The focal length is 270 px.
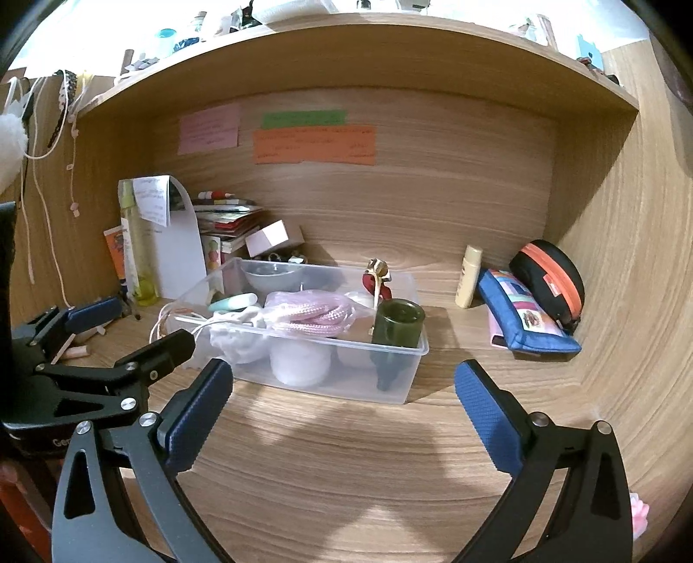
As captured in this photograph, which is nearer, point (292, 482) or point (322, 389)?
point (292, 482)

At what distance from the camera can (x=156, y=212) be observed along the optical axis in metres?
0.298

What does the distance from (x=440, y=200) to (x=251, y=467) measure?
43.0 centimetres

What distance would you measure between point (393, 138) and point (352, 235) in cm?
17.6

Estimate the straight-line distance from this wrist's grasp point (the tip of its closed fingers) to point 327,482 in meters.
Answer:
0.120

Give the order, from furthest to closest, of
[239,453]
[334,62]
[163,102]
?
[163,102] > [334,62] > [239,453]

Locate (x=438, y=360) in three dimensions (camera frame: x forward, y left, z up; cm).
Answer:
(30.3, -11.7, -8.8)

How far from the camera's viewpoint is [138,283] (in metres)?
0.355

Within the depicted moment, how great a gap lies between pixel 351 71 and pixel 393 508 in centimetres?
46.7

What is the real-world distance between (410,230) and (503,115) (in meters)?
0.263

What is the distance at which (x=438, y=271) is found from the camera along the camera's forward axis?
1.459ft

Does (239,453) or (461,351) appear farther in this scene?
(461,351)

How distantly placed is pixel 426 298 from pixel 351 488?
34.1cm

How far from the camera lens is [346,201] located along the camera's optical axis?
1.388 feet

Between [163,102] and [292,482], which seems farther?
[163,102]

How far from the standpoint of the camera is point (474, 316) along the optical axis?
39.1 centimetres

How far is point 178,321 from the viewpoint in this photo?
228mm

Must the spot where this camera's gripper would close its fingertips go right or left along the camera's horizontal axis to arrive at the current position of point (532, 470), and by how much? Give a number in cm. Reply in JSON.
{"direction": "right", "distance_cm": 4.8}

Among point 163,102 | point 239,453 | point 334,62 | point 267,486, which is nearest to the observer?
point 267,486

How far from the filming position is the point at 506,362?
0.948 ft

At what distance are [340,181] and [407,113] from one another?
15.8cm

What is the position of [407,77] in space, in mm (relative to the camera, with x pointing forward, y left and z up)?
(276, -89, 289)

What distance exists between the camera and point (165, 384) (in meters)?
0.238

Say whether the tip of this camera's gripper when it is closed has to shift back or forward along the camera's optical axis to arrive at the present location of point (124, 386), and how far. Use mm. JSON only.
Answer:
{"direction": "back", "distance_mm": 49}

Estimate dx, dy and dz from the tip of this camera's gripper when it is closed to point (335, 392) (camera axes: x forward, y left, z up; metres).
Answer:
(0.116, 0.008, -0.064)

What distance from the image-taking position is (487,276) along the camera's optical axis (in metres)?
0.379

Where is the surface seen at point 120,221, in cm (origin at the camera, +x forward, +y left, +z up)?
(37.2, 42.8, 12.8)
